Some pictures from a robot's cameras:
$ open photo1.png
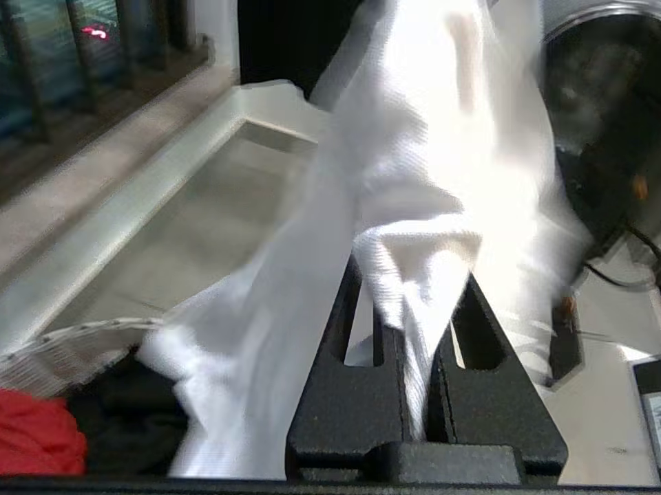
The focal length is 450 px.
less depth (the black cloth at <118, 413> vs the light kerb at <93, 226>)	The black cloth.
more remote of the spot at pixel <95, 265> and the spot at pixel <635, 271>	The spot at pixel <635, 271>.
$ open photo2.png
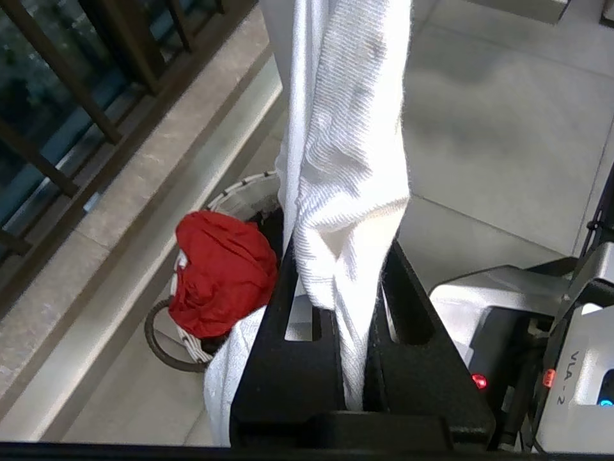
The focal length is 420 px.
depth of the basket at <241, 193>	0.752 m.
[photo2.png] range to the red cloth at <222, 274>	0.656 m.
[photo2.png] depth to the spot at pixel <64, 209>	0.761 m.
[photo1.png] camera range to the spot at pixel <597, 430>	0.248 m.
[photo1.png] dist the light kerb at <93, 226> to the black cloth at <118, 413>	0.521 m.
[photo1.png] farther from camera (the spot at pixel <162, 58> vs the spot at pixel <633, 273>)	The spot at pixel <633, 273>.
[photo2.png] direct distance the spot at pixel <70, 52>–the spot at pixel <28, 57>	0.085 m.
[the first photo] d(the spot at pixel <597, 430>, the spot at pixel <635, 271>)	1.532 m.
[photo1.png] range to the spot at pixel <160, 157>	1.145 m.
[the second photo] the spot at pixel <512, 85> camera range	1.216 m.
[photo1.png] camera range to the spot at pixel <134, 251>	1.130 m.
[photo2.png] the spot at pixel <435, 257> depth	1.024 m.
